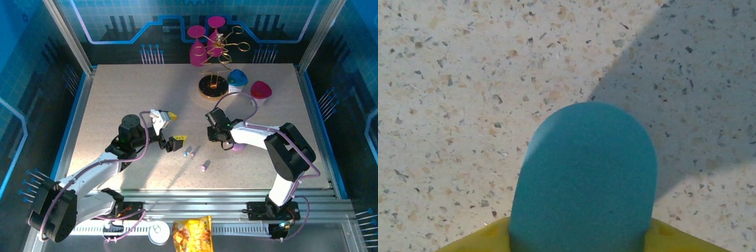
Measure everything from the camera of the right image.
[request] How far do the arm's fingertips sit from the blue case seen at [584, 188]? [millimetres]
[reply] 25 millimetres.
